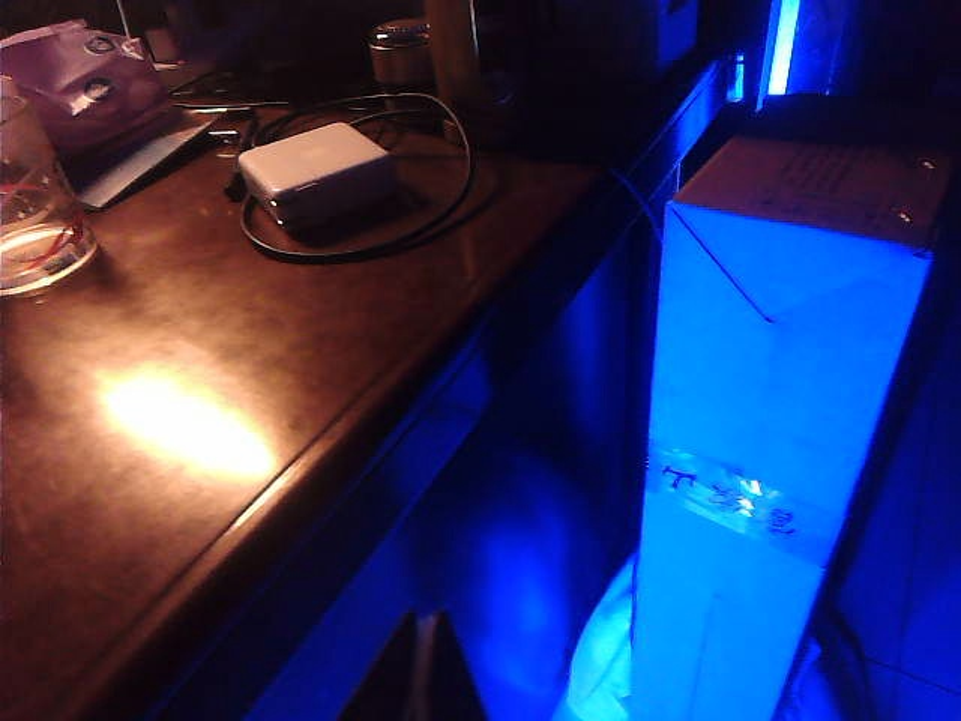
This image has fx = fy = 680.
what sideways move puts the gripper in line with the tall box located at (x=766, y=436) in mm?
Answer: 155 right
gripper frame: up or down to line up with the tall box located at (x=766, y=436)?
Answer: down
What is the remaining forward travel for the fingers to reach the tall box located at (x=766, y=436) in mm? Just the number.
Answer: 237
